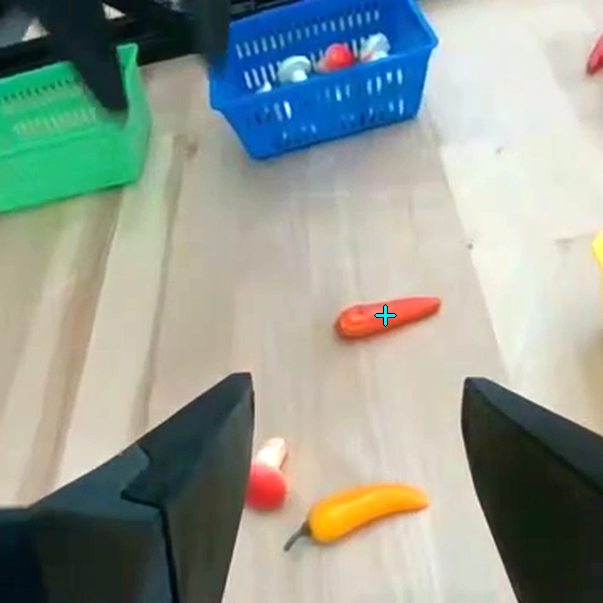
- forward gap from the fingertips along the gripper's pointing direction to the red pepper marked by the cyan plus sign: 17 cm.
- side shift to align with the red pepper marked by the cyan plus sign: Right: 3 cm.
